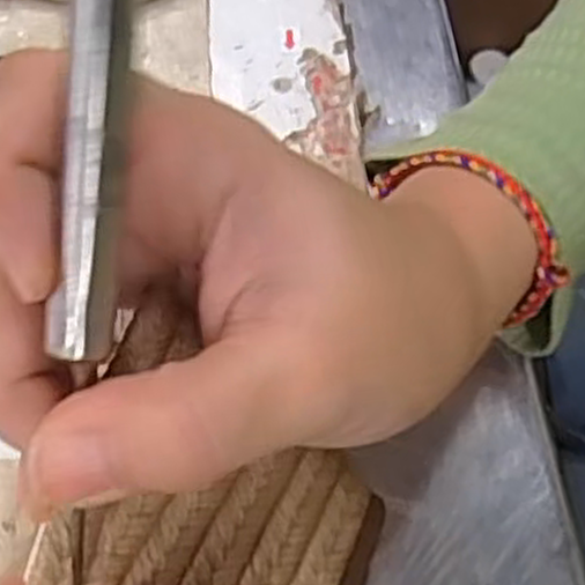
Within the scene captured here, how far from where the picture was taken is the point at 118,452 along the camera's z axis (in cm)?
15.6

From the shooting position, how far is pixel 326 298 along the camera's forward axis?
0.561 feet

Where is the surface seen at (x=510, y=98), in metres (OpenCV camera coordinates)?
(0.057, -0.052, 0.247)

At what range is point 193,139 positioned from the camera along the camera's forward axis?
16.3 centimetres

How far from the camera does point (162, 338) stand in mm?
203

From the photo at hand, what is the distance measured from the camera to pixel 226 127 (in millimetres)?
168

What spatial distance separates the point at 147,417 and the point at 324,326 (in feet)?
0.122

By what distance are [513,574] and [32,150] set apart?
0.174 meters

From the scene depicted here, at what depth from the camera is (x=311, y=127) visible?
0.913ft

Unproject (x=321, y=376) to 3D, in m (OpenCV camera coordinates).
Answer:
(0.005, 0.014, 0.166)

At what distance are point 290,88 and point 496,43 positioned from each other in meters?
0.937

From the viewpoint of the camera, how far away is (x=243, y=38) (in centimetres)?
28.8

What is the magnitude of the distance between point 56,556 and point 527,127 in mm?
150

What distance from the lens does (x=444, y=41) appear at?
0.311 meters

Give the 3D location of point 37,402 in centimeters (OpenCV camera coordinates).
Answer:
(-4.7, 2.0, 16.6)

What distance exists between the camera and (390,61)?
30.8 centimetres
